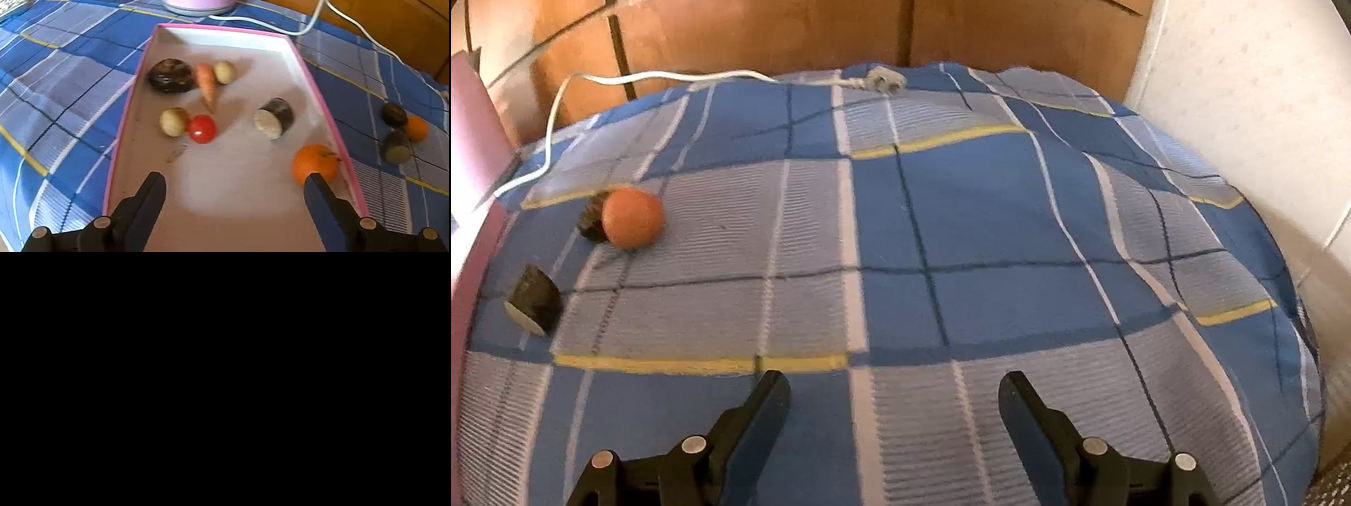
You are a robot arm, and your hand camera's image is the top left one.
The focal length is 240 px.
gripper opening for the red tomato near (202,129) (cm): 2.5
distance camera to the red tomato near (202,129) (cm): 19.4
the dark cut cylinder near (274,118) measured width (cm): 3.6
